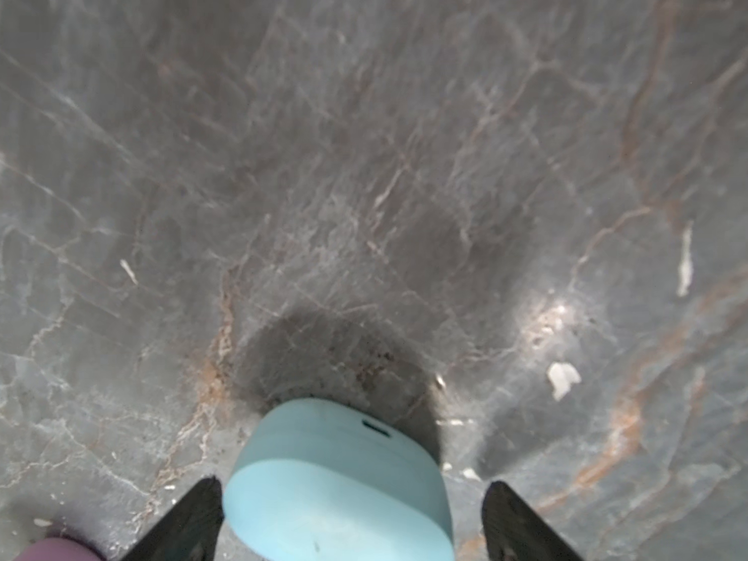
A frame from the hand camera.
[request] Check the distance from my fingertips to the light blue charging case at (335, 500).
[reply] 2.2 centimetres.
